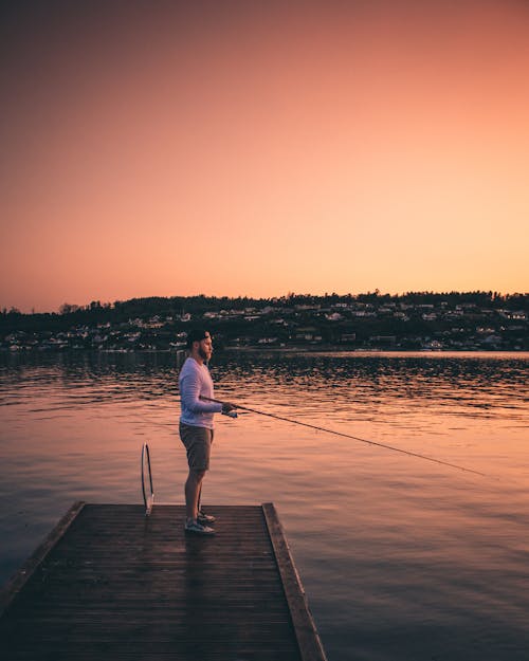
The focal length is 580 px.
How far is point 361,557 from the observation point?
9570mm

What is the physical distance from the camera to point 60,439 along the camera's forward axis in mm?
22984

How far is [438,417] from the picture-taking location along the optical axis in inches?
1193

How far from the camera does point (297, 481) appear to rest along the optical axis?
15.8m

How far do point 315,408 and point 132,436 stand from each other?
12.7 metres

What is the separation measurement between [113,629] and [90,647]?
0.37 metres

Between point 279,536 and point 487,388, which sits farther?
point 487,388

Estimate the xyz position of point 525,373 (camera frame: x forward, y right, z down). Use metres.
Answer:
(73.69, 33.08, 5.50)

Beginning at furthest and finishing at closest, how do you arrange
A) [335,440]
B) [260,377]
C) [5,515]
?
[260,377], [335,440], [5,515]

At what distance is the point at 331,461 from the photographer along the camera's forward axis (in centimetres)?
1873

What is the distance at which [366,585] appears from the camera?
843 centimetres

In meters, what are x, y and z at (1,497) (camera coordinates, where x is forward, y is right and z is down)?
(13.84, -6.26, 3.98)

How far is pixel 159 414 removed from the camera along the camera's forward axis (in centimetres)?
3125

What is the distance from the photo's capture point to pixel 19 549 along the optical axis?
10.0 m

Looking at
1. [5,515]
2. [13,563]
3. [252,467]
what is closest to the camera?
[13,563]

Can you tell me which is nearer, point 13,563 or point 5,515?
point 13,563

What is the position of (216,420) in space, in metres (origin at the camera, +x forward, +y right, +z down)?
(30.47, -2.52, 4.72)

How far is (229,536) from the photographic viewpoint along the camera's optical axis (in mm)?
8414

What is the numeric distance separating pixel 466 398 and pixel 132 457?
2832cm

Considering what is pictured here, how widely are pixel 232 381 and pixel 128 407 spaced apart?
22002 millimetres

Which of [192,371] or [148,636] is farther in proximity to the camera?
[192,371]

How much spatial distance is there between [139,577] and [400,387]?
147 ft

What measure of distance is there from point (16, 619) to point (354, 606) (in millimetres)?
4267
